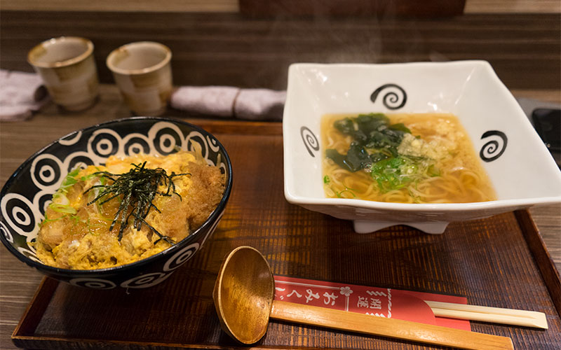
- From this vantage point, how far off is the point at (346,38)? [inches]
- The camera is separated from the point at (346,38) by 21.0in.
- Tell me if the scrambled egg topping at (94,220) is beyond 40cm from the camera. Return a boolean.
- false
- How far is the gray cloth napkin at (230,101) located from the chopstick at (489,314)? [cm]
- The actual distance between the gray cloth napkin at (230,101) and the chopstick at (489,314) is close to 33.6cm.
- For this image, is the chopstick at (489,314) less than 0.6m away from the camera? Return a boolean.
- true
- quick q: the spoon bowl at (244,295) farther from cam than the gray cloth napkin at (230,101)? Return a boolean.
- false
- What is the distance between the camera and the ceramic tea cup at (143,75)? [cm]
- The range from the camera to the ceramic tea cup at (143,75) is 48.8cm.
